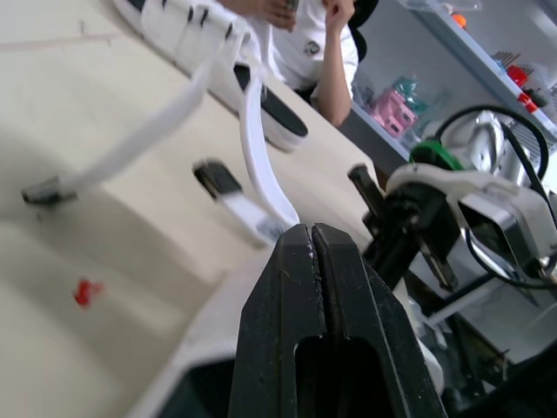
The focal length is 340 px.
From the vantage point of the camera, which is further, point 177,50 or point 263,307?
point 177,50

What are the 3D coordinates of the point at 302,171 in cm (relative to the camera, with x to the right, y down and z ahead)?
(2.7, -4.6, 40.4)

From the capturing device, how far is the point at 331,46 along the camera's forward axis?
0.927 m

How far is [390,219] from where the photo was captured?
0.247 metres

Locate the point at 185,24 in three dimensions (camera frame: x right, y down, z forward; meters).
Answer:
(-0.093, -0.186, 0.336)

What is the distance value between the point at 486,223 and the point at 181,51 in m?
0.317

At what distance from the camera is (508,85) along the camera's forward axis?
1299 millimetres

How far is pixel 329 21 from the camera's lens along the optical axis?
892mm

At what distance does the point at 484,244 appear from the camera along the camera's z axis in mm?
222

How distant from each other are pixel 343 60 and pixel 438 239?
927 mm

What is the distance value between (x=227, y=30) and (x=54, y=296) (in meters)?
0.306

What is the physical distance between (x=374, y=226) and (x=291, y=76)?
2.874 ft

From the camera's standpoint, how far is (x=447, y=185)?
0.743 feet

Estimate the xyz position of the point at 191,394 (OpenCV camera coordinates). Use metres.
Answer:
(-0.030, 0.063, 0.116)

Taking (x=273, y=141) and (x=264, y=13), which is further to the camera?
(x=264, y=13)

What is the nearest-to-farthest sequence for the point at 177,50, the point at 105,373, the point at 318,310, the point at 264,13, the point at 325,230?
the point at 318,310 < the point at 325,230 < the point at 105,373 < the point at 177,50 < the point at 264,13

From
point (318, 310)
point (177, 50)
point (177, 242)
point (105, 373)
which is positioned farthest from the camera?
point (177, 50)

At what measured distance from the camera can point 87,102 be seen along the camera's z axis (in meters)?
0.217

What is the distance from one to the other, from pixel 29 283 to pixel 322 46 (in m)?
1.013

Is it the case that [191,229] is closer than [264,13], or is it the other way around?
[191,229]

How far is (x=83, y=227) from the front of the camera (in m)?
0.155

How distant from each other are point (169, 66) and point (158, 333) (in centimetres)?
28.5

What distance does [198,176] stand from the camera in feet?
0.473
